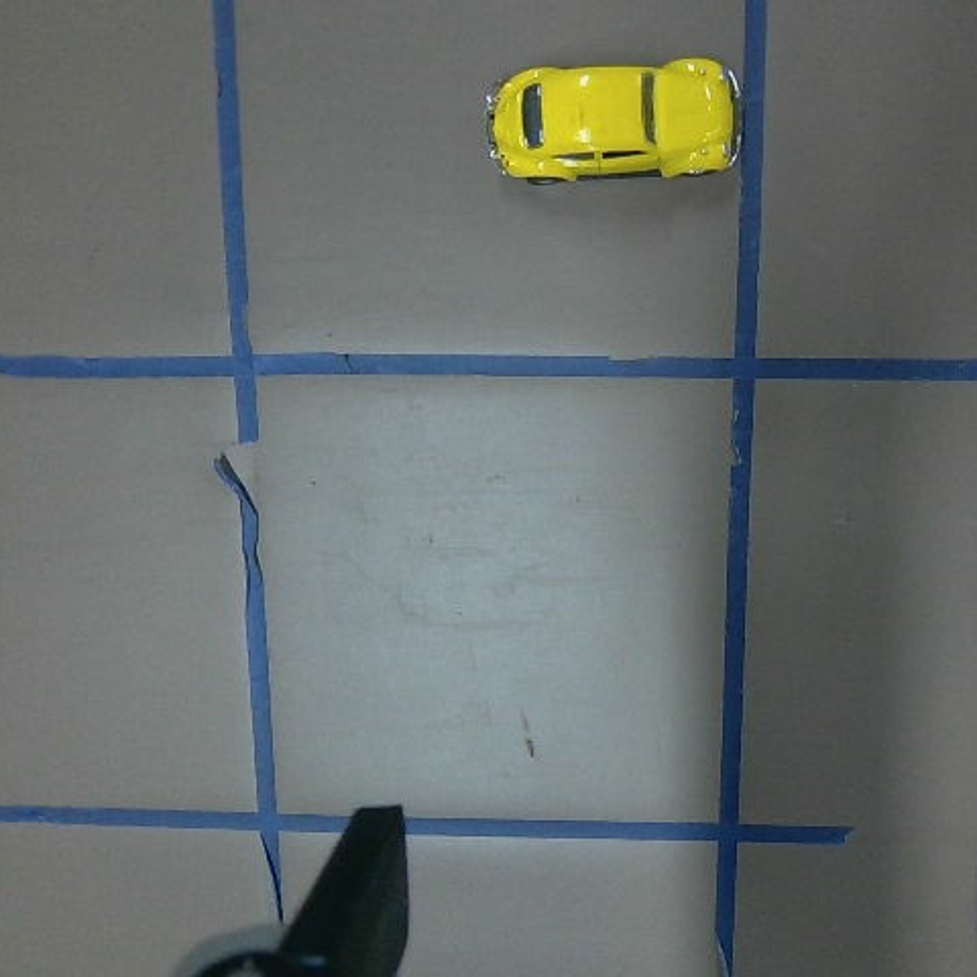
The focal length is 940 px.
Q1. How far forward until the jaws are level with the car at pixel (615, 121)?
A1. roughly 26.5 cm

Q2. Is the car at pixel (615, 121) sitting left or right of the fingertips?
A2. left

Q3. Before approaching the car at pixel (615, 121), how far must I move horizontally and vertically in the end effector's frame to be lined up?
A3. 1.4 cm to the left, 18.7 cm up

